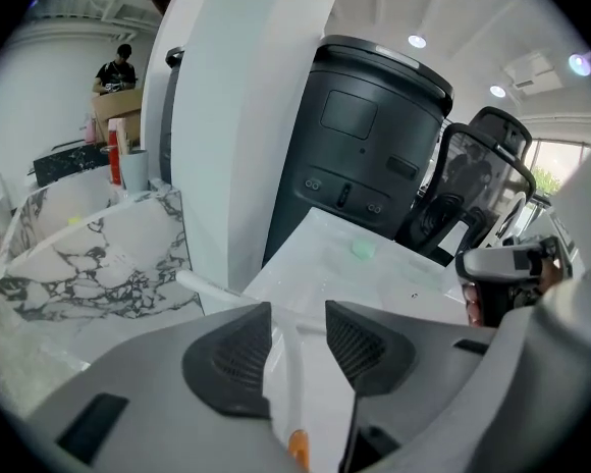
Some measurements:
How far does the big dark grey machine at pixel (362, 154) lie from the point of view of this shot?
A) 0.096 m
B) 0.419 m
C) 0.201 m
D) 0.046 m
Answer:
B
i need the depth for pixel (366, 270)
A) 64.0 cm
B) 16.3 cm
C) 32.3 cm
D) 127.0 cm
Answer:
C
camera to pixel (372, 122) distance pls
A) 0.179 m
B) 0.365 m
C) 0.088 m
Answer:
B
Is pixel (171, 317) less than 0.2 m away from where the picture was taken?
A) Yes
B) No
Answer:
B
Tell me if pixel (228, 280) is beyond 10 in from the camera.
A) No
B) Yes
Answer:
B
